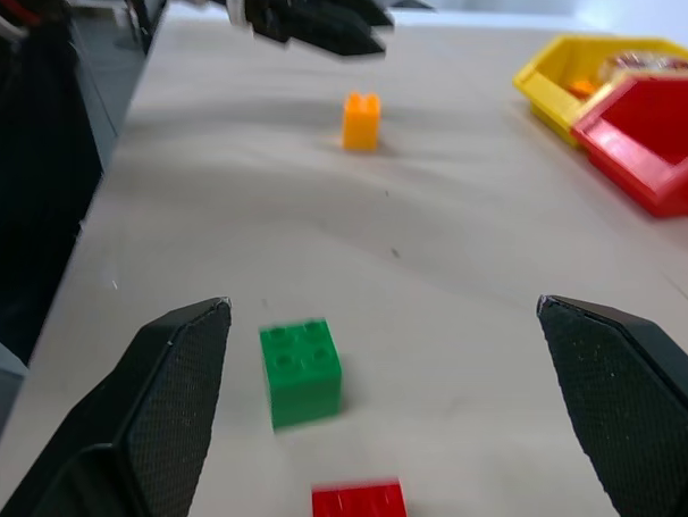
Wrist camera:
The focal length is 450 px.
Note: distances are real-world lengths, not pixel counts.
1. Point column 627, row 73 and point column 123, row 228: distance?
Approximately 45.2 centimeters.
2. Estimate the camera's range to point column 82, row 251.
Approximately 27.7 centimeters.
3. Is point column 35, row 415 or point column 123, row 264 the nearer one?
Point column 35, row 415.
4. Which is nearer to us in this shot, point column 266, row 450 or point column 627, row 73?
Point column 266, row 450.
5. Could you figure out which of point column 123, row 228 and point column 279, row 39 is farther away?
Point column 279, row 39.
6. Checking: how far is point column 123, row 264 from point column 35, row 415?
Approximately 10.0 centimeters.
